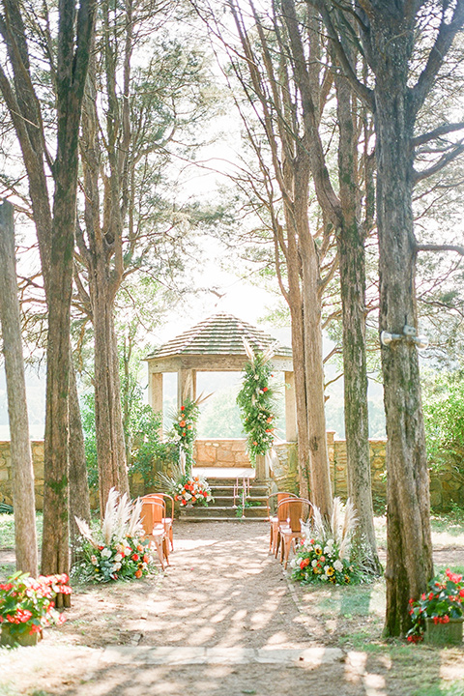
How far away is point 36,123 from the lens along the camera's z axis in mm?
6582

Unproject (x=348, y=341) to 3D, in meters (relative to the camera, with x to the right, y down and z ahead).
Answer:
(1.28, -0.07, 7.22)

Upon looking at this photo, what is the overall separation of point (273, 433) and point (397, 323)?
8.26 m

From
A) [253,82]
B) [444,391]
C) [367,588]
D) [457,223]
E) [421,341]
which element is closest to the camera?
[421,341]

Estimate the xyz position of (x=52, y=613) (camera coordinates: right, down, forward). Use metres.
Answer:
(-1.24, 1.84, 4.54)

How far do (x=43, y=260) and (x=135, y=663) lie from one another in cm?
403

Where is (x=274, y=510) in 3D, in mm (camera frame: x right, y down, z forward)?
(858, 3325, 13383)

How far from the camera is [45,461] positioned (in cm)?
570

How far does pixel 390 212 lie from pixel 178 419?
922 centimetres

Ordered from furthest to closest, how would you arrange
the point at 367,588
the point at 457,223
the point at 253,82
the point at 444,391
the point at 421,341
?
the point at 444,391 > the point at 457,223 > the point at 253,82 > the point at 367,588 > the point at 421,341

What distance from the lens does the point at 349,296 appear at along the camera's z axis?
23.6ft

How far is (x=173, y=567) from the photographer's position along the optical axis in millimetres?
8391

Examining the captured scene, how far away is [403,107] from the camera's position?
15.8 feet

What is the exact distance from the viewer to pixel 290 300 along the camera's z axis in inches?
392

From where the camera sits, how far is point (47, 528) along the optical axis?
5633 millimetres

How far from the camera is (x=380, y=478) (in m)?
13.4

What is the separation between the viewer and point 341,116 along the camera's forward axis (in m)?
7.46

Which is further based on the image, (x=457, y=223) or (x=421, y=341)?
(x=457, y=223)

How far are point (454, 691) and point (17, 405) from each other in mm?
3648

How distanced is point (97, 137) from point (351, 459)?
199 inches

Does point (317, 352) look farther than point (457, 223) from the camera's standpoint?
No

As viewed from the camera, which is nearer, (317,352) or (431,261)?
(317,352)

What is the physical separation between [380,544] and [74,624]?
554 cm
